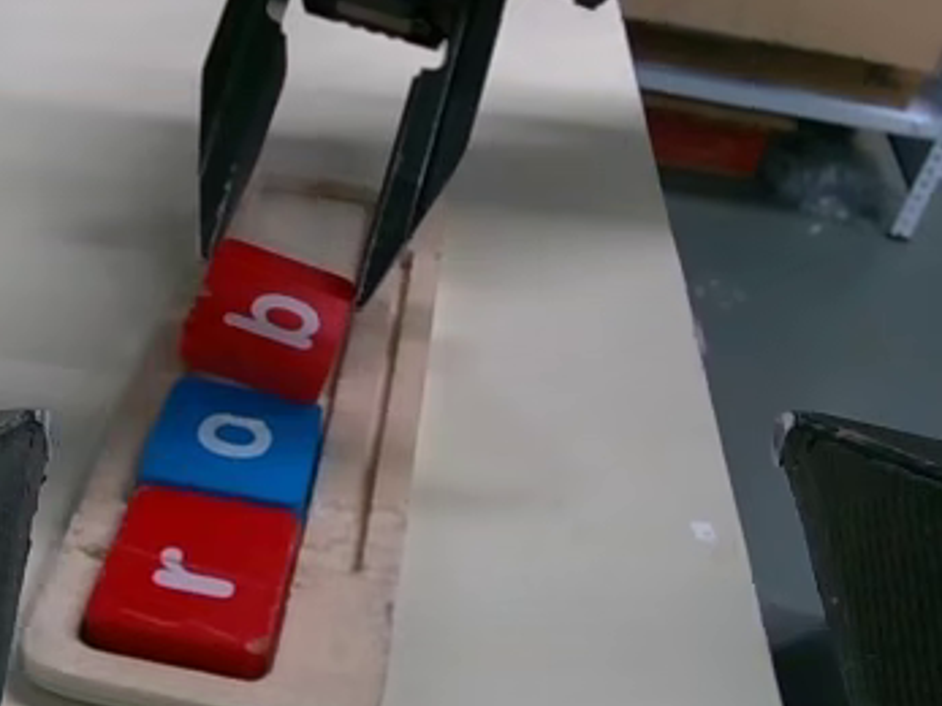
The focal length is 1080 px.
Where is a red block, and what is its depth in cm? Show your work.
Pixel: (194, 582)
Edge pixels: (105, 563), (286, 599)
Size in the image = √((286 - 105)² + (599 - 563)²) = 185 px
Real size ≈ 3.1 cm
Depth = focal length · real size / size in the image = 1080 · 3.1 / 185 = 18.1 cm
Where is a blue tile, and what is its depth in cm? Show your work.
Pixel: (223, 441)
Edge pixels: (156, 427), (316, 459)
Size in the image = √((316 - 156)² + (459 - 427)²) = 163 px
Real size ≈ 3.1 cm
Depth = focal length · real size / size in the image = 1080 · 3.1 / 163 = 20.5 cm
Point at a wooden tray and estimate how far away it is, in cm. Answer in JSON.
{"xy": [321, 693], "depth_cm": 17.3}
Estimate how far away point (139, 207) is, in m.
0.28
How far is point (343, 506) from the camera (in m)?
0.20
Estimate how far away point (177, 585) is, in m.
0.18
